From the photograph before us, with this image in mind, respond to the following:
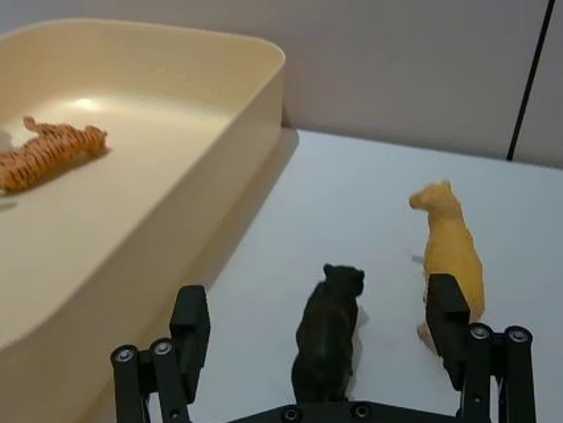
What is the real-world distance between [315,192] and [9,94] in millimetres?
278

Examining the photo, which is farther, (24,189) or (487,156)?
(487,156)

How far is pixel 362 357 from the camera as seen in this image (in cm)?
27.2

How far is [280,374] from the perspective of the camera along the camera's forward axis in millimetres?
267

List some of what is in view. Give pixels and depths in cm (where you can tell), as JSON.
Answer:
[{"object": "yellow animal", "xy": [452, 251], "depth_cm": 26.1}, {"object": "black animal", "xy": [332, 331]}]

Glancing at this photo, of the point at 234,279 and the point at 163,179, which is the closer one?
the point at 234,279

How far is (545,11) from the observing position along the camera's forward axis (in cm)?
35.0

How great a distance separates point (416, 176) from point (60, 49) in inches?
13.36

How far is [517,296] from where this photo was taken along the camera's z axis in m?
0.303

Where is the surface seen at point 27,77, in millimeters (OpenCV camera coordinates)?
(-224, -118, 460)

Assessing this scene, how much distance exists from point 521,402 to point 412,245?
21.5 cm

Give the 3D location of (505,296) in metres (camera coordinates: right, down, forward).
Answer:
(0.132, 0.050, 0.303)

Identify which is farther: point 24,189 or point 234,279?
point 24,189

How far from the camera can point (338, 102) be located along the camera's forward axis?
0.446 m

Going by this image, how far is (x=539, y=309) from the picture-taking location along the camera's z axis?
29.4cm

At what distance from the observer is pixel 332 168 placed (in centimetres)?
41.6

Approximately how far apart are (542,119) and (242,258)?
0.258 m

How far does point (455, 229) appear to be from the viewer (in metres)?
0.272
